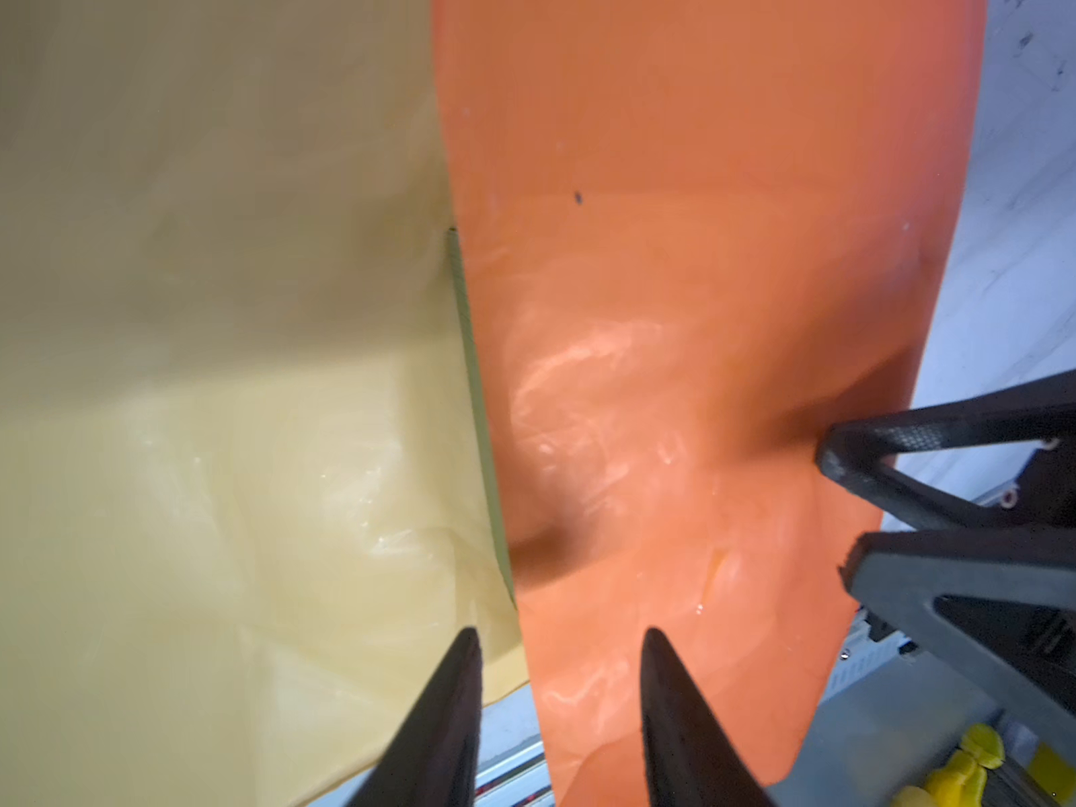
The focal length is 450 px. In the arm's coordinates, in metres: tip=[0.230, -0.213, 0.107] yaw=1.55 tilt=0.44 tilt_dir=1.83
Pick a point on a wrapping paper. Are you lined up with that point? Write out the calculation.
Wrapping paper: pixel (705, 163)
Spot straight below the gripper: (543, 605)
Offset right in the image: about 0.029 m
Offset up in the image: about 0.090 m
Image right, in the arm's axes = (cos(yaw), sin(yaw)) = (cos(1.55), sin(1.55)) = (0.021, 1.000)
Image up, in the arm's axes = (-sin(yaw), cos(yaw)) = (-1.000, 0.021)
Move = offset right * image right + offset up * image up = 0.029 * (0.021, 1.000) + 0.090 * (-1.000, 0.021) = (-0.089, 0.031) m
Target = tip + move = (0.230, -0.213) + (-0.089, 0.031) = (0.141, -0.182) m
Distance to move = sqrt((-0.089)^2 + 0.031^2) = 0.094 m
Lined up (within 0.02 m)? 0.094 >= 0.02, so no
